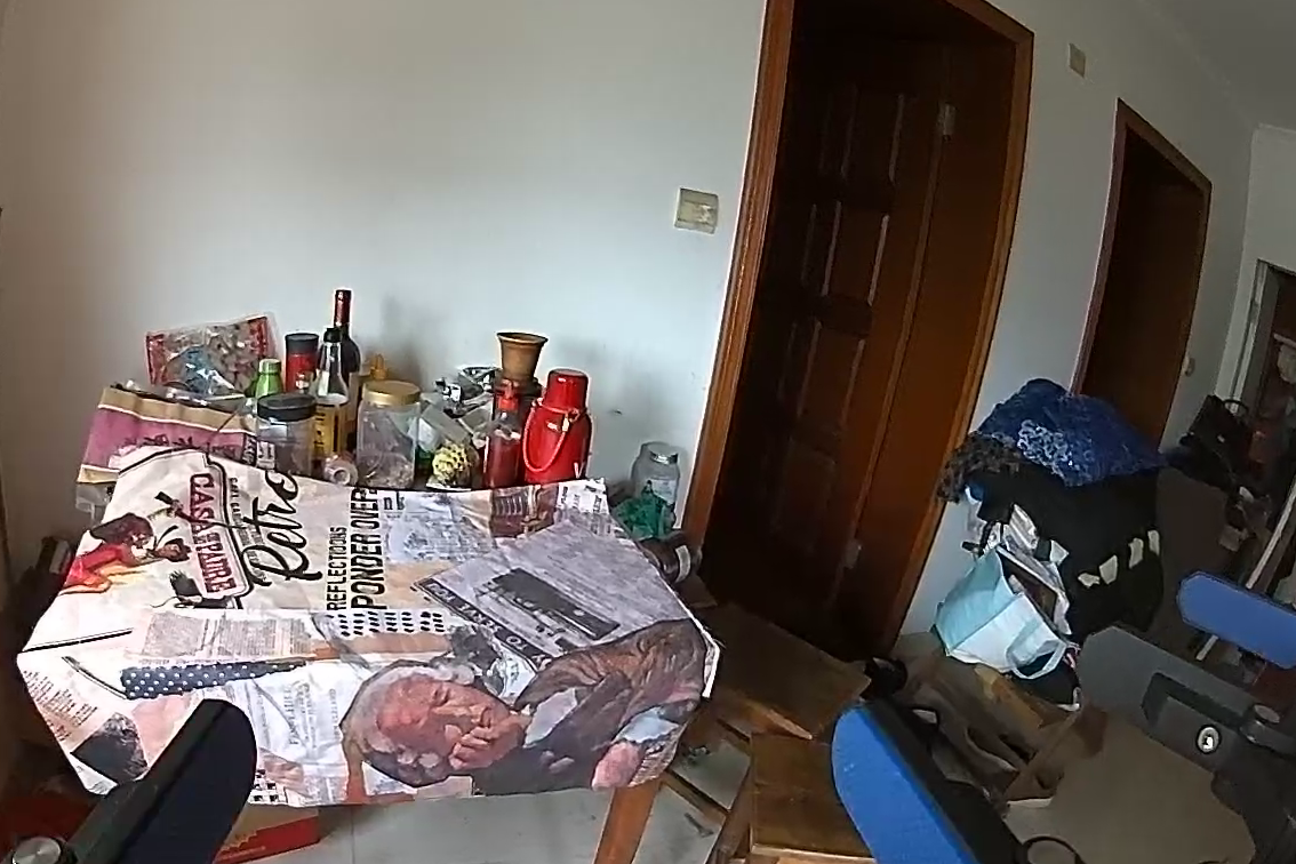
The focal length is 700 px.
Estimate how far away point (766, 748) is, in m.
1.019
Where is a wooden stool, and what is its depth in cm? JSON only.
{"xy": [786, 822], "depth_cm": 87.2}
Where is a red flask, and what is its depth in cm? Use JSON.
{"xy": [558, 436], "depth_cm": 105.9}
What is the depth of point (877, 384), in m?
1.944
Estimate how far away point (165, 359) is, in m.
1.145
